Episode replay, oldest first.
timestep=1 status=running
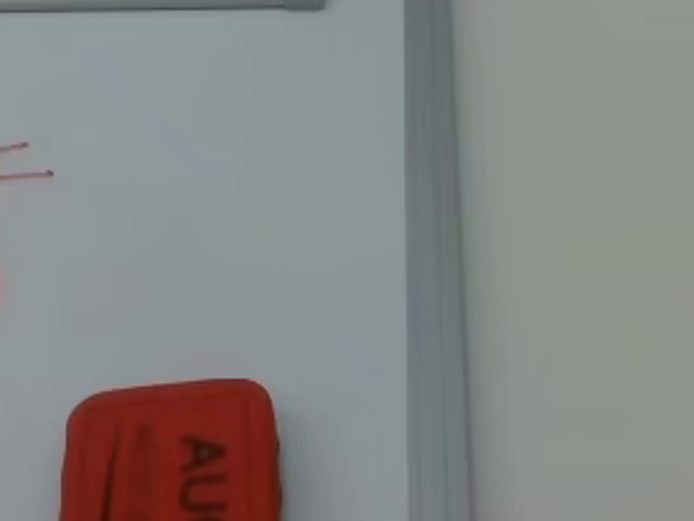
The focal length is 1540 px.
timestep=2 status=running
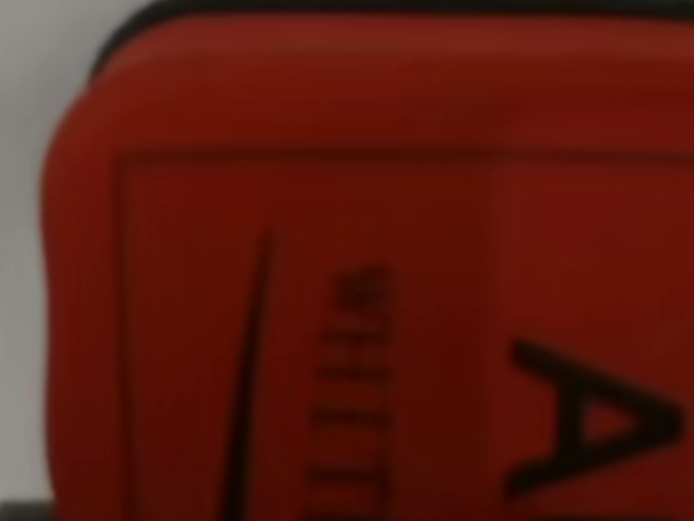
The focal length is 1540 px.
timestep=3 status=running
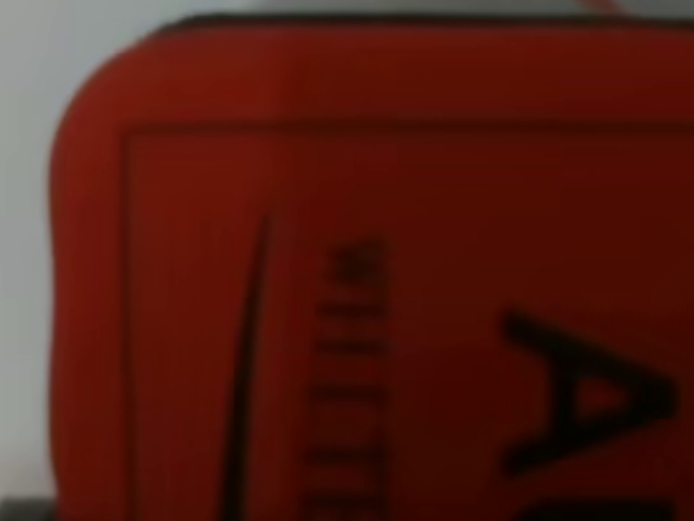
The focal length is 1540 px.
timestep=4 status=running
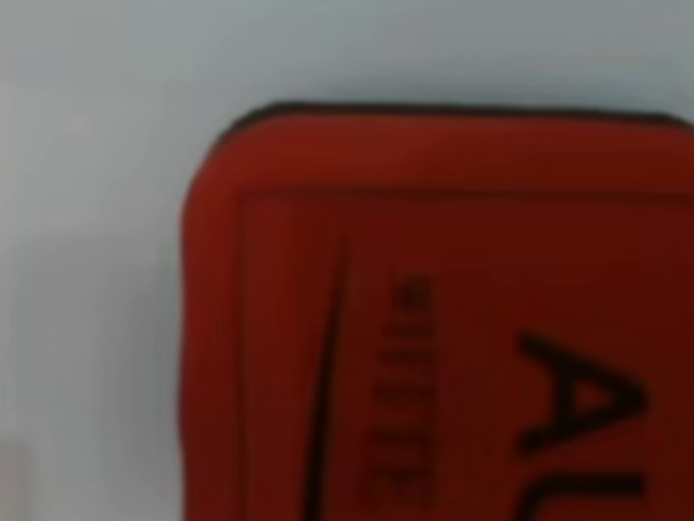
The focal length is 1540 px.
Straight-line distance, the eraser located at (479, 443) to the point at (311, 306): 22 mm.
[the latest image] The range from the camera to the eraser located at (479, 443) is 158 mm.
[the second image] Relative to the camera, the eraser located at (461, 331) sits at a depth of 110 mm.
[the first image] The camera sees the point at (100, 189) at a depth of 498 mm.
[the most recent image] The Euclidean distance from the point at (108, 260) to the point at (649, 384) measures 61 mm.
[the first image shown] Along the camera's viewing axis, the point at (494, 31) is 544 mm out.
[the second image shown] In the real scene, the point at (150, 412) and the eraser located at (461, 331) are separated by 23 mm, point to point.
